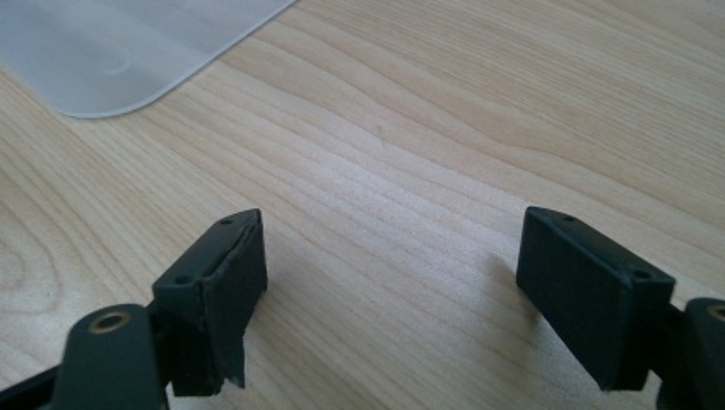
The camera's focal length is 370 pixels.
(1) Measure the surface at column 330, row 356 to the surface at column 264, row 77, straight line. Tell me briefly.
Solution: About 10.7 centimetres apart.
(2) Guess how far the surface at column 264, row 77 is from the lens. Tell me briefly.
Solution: Approximately 14.6 centimetres.
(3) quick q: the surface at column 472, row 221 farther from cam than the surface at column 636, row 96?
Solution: no
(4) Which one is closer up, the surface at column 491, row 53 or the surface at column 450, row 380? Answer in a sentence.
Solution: The surface at column 450, row 380 is closer to the camera.
